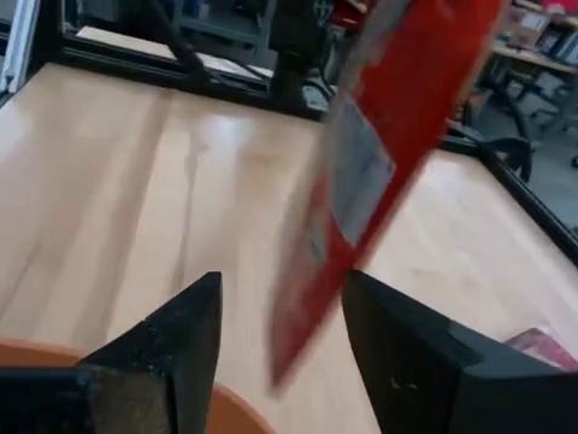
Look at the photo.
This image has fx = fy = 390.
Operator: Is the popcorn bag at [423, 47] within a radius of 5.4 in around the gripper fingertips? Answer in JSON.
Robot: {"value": true}
